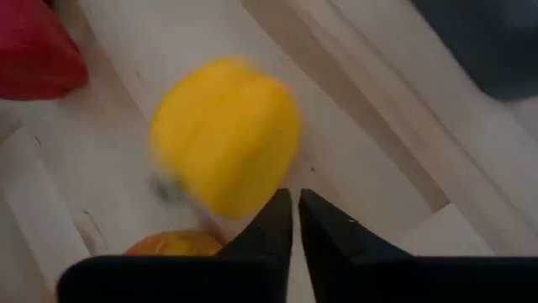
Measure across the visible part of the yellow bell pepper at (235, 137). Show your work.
True size: about 7.3 cm
Opposite edges: (176, 85), (282, 179)
Apparent size = sqrt((282 - 176)^2 + (179 - 85)^2) = 142 px
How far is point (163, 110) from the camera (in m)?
0.135
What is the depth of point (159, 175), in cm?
20.4
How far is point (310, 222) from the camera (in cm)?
8.2
